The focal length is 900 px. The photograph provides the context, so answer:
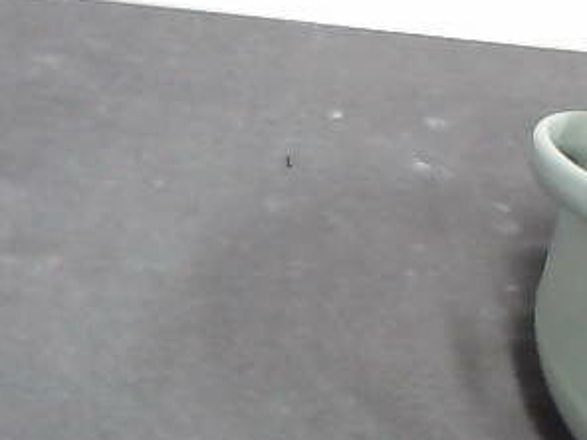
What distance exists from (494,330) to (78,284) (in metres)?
0.18

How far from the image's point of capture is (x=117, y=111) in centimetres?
57.1

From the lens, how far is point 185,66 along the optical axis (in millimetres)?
656

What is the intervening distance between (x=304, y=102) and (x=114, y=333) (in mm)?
288

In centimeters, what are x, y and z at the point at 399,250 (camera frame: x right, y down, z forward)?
(5.2, 1.5, 44.1)

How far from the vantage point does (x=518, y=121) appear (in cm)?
61.0

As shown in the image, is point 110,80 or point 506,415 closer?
point 506,415

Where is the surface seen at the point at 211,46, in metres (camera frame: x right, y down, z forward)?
(-0.059, -0.128, 0.704)

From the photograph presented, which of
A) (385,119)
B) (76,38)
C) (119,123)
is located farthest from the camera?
(76,38)

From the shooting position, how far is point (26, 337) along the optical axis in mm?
361

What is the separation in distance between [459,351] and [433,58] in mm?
406

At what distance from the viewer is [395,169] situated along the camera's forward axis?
52.8 centimetres

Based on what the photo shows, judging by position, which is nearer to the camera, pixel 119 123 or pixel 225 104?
pixel 119 123

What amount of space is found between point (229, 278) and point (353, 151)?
0.554ft

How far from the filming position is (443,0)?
787mm

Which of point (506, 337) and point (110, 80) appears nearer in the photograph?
point (506, 337)

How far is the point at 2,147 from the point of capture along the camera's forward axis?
20.22 inches

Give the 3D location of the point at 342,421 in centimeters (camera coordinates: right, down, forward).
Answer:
(1.7, 7.3, 32.4)

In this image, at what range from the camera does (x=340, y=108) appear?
1.995 ft

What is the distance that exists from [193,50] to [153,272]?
318mm

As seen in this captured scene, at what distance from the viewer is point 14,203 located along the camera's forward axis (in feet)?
1.50

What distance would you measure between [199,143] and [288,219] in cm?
10.2

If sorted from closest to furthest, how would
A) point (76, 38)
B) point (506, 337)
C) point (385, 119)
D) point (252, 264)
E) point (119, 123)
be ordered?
point (506, 337), point (252, 264), point (119, 123), point (385, 119), point (76, 38)
